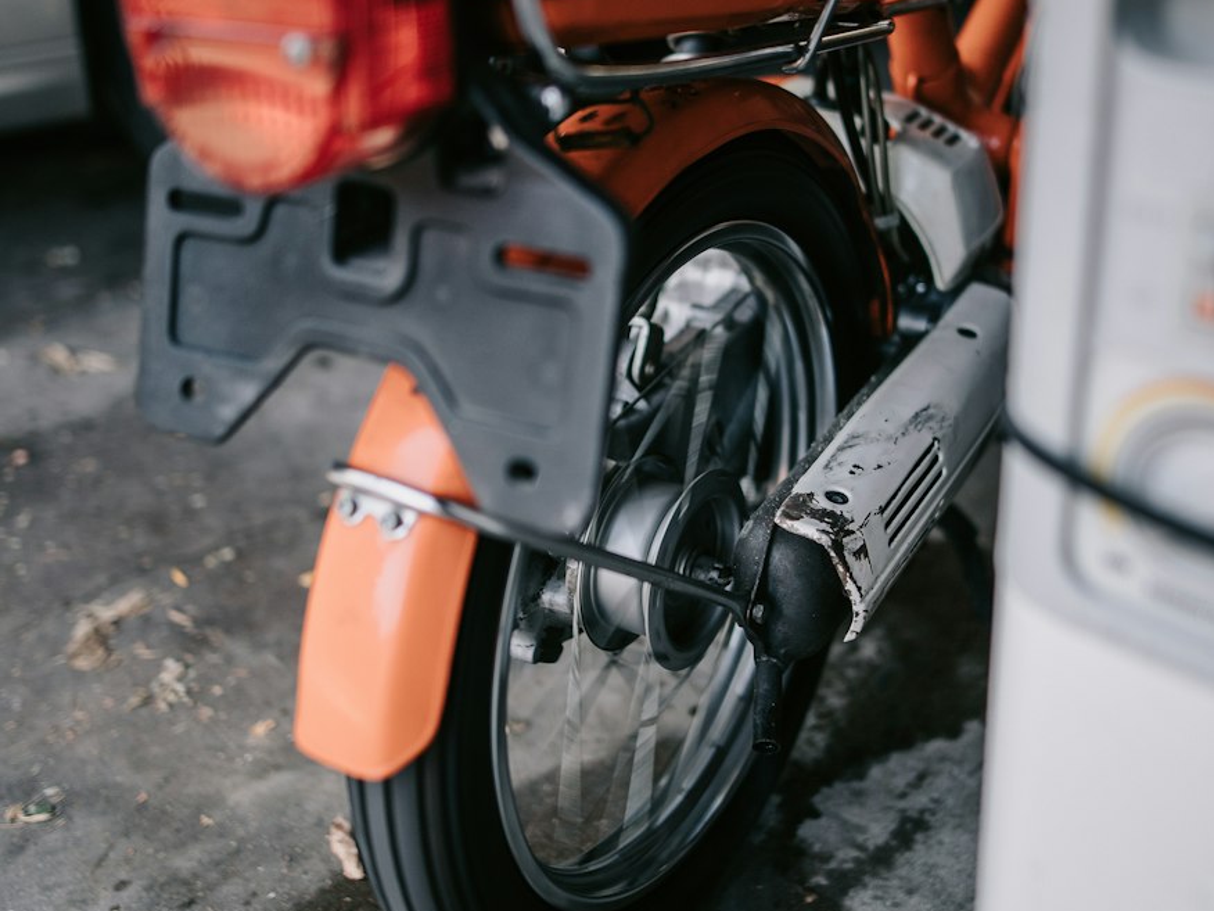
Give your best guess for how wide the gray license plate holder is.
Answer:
about 217 millimeters
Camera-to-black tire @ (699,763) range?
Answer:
about 1248 millimeters
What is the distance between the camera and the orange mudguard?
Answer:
about 921 millimeters
